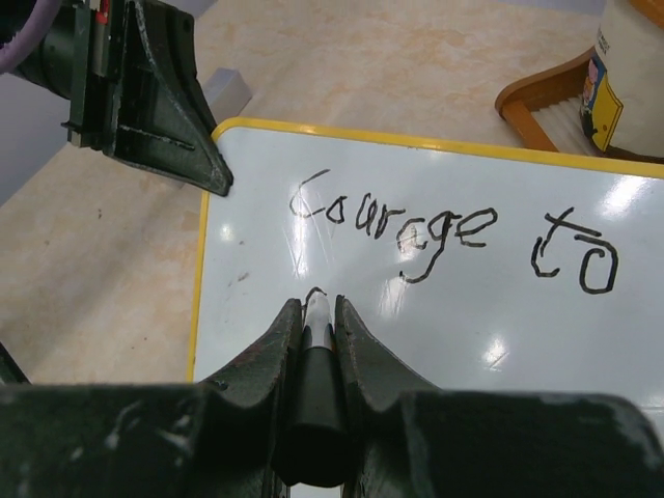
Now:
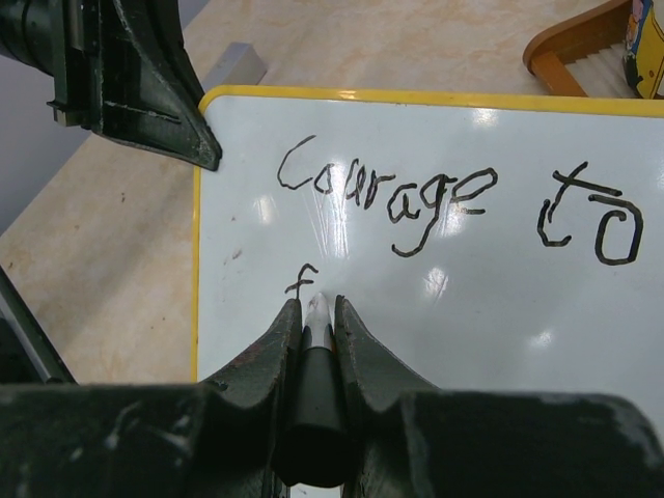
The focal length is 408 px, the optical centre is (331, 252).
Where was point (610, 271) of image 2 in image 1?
[591, 298]
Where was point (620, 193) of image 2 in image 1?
[600, 234]
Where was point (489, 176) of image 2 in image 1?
[490, 215]
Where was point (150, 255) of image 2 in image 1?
[131, 274]
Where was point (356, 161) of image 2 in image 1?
[368, 195]
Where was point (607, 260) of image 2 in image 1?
[589, 290]
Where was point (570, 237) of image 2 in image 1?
[558, 269]
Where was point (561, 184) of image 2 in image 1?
[552, 224]
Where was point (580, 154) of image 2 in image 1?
[567, 200]
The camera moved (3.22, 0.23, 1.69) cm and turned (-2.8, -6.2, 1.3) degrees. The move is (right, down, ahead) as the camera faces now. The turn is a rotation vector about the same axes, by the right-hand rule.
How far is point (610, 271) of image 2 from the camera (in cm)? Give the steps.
In image 1: (591, 298)
Lens distortion: small
Corrected for the turn = (591, 298) rotated by (2.8, 6.2, -1.3) degrees = (658, 274)
Parallax in x = 658 - 610 = 48 px
Pixels from centre = 658 - 331 = 327 px
Depth = (focal length * move right - pixels from centre * move ahead) / parallax = (408 * 3.22 - 327 * 1.69) / 48 = (1313.76 - 552.63) / 48 = 761.13 / 48 = 15.9 cm
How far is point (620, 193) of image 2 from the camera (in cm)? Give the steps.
In image 1: (600, 234)
Lens distortion: small
Corrected for the turn = (600, 234) rotated by (2.8, 6.2, -1.3) degrees = (669, 204)
Parallax in x = 669 - 620 = 49 px
Pixels from centre = 669 - 331 = 338 px
Depth = (focal length * move right - pixels from centre * move ahead) / parallax = (408 * 3.22 - 338 * 1.69) / 49 = (1313.76 - 571.22) / 49 = 742.54 / 49 = 15.2 cm
